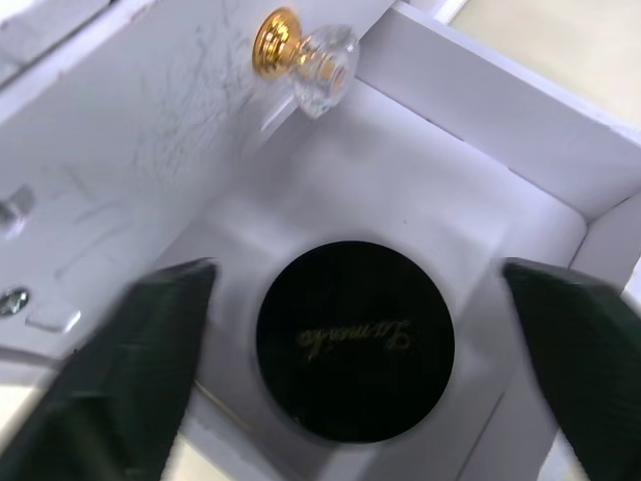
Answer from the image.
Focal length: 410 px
(1) Depth ordering question: the round black case seen at (355,340) in front of the spot at (506,108) relative to the camera?
Solution: Yes.
(2) Depth ordering question: the spot at (540,160) in front of the spot at (181,24) relative to the camera?
Solution: No.
(3) Is the spot at (24,225) less than 5 cm out from the lens?
Solution: No.
(4) camera to the spot at (174,33) distance pls
Give it in centimeters. No need to be exact.
Solution: 6 cm.
